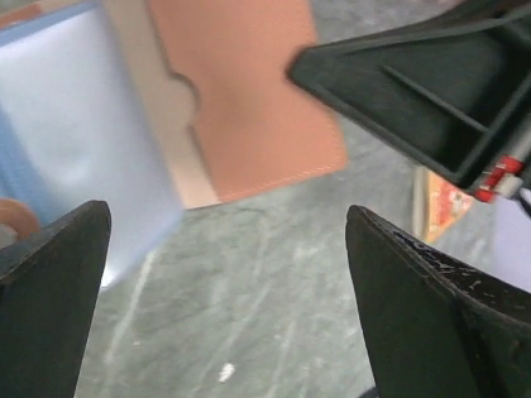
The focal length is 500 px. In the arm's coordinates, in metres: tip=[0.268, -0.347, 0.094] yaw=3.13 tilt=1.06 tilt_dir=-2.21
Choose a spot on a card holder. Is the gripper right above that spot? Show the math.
Card holder: pixel (211, 18)
Spot straight below the gripper: (127, 195)
Offset right in the picture ≈ 0.026 m
Offset up in the picture ≈ 0.067 m
Picture right, in the arm's axes = (cos(yaw), sin(yaw)) = (cos(3.13), sin(3.13)) = (-1.000, 0.012)
Picture up, in the arm's axes = (-sin(yaw), cos(yaw)) = (-0.012, -1.000)
Move = offset right * picture right + offset up * picture up = 0.026 * (-1.000, 0.012) + 0.067 * (-0.012, -1.000) = (-0.027, -0.067) m
Goal = tip + move = (0.268, -0.347) + (-0.027, -0.067) = (0.241, -0.414) m
Length of the move = sqrt((-0.027)^2 + (-0.067)^2) = 0.072 m
Lined up (within 0.02 m)? 0.072 >= 0.02, so no
